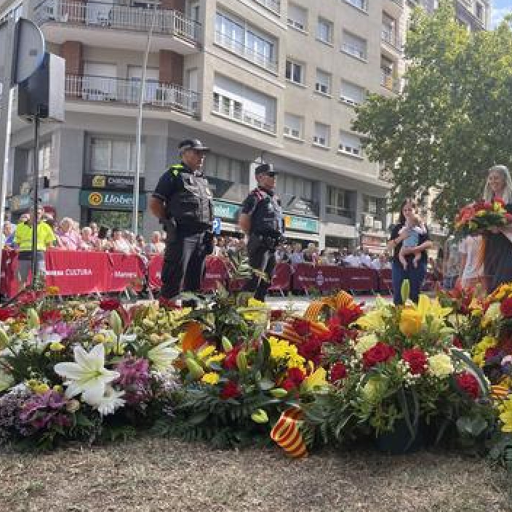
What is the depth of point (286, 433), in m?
3.285
